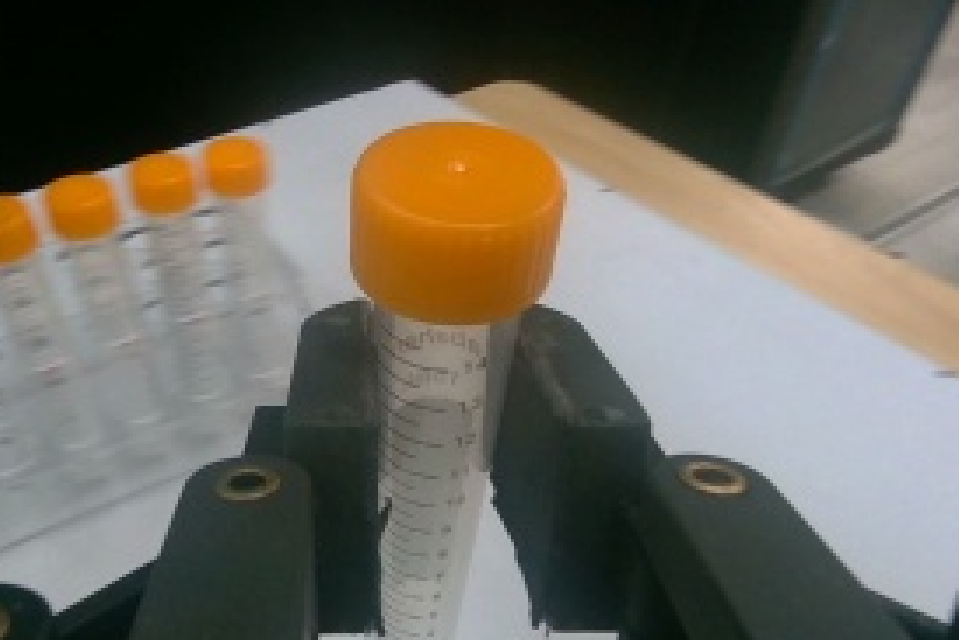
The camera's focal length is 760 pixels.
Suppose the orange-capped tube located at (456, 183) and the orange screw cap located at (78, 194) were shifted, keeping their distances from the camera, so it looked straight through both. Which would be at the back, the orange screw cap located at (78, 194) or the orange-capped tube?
the orange screw cap
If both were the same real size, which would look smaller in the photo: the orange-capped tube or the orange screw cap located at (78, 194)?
the orange screw cap
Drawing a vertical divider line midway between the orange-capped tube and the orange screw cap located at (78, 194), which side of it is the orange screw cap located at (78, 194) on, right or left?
left
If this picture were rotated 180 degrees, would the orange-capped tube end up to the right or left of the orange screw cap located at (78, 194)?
left
